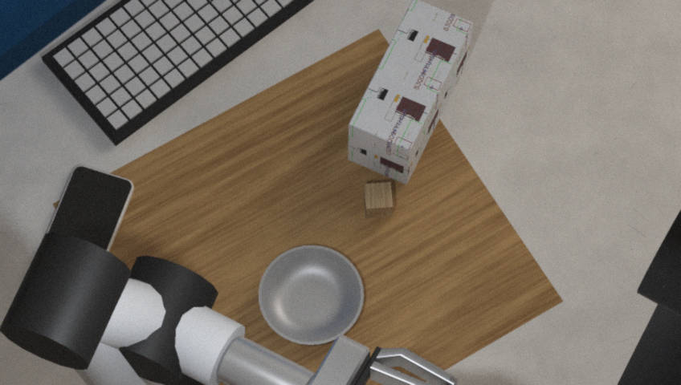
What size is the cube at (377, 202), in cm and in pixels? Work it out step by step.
Real size ≈ 3.5 cm
Opposite edges: (376, 183), (379, 216)
Size in pixels = √((379 - 376)² + (216 - 183)²) = 33 px
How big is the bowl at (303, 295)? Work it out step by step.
Real size ≈ 10.6 cm
Opposite edges: (258, 295), (363, 295)
Size in pixels = 363 - 258 = 105 px
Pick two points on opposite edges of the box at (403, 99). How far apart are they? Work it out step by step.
Real size ≈ 18.2 cm
Opposite edges: (370, 168), (447, 12)
Size in pixels = √((447 - 370)² + (168 - 12)²) = 174 px
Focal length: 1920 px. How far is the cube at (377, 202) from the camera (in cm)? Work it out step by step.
Distance = focal length · real size / size in pixels = 1920 · 3.5 / 33 = 203.6 cm
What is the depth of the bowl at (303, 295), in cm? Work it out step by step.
Distance = focal length · real size / size in pixels = 1920 · 10.6 / 105 = 193.8 cm
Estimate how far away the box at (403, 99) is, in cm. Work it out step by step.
Distance = focal length · real size / size in pixels = 1920 · 18.2 / 174 = 200.8 cm
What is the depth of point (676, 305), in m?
1.259
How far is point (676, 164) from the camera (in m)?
2.034
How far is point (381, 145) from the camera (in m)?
1.958
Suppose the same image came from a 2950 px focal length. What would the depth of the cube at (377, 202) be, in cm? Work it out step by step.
Distance = focal length · real size / size in pixels = 2950 · 3.5 / 33 = 312.9 cm
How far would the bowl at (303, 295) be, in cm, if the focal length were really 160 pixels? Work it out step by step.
Distance = focal length · real size / size in pixels = 160 · 10.6 / 105 = 16.2 cm
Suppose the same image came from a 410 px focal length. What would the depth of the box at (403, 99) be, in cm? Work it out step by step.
Distance = focal length · real size / size in pixels = 410 · 18.2 / 174 = 42.9 cm
